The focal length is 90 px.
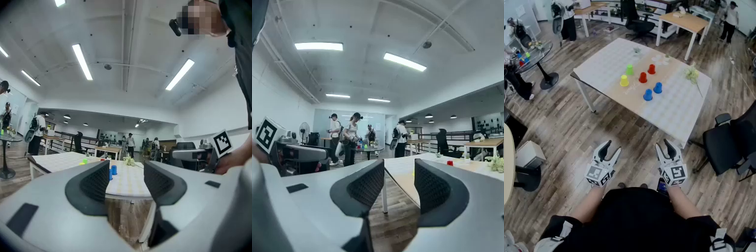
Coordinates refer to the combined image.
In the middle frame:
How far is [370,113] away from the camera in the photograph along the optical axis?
5.834 metres

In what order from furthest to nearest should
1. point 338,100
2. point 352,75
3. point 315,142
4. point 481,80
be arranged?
point 338,100 → point 315,142 → point 352,75 → point 481,80

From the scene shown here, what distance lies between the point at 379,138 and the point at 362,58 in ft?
14.341

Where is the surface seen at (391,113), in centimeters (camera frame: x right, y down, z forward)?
(88.2, -81.1, 608.6)

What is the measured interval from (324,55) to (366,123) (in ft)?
13.299

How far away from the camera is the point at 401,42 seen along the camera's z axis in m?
1.984

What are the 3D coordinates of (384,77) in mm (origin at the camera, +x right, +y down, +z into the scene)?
(248, -2333, 4010)

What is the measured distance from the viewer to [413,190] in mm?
450

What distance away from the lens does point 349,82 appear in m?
4.812

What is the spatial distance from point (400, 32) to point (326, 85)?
190.00 inches

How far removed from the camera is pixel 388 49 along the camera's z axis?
2358mm

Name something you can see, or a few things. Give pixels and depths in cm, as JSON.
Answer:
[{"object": "red cup", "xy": [449, 162], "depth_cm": 58.5}]

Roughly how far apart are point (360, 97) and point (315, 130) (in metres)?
3.258

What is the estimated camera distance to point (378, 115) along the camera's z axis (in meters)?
5.931

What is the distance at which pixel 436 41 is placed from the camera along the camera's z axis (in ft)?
5.225

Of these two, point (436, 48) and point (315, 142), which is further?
point (315, 142)

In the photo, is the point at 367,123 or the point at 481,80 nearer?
the point at 481,80

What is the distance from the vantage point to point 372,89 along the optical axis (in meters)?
5.126
